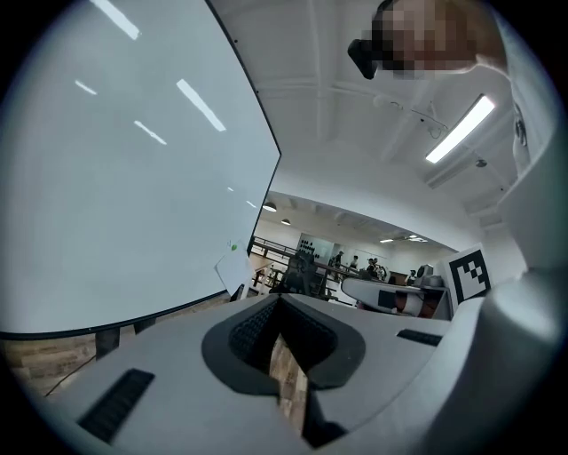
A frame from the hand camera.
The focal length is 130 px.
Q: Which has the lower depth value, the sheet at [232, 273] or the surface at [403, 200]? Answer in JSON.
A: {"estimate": "sheet at [232, 273]"}
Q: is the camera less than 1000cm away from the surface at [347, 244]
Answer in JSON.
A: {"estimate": true}
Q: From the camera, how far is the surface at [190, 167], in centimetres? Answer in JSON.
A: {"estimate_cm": 27.9}
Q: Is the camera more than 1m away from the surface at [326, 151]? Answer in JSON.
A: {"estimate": true}
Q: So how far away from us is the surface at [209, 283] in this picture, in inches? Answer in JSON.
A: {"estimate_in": 18.3}
